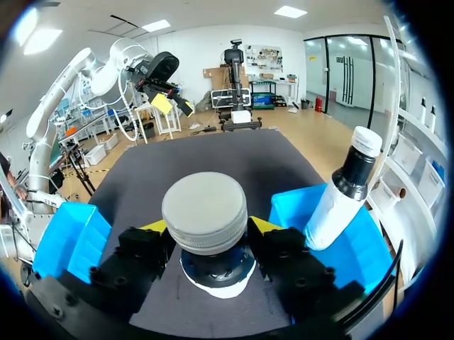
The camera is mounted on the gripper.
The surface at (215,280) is 13.4 centimeters above the work surface.
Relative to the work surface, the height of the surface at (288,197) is 6.5 centimeters.
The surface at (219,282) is 13.2 centimeters above the work surface.
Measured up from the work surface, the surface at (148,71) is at 28.1 centimeters.
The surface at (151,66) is 29.2 centimeters above the work surface.
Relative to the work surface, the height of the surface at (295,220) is 0.0 centimeters.
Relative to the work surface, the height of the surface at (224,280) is 13.3 centimeters.
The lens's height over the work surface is 24.3 centimeters.
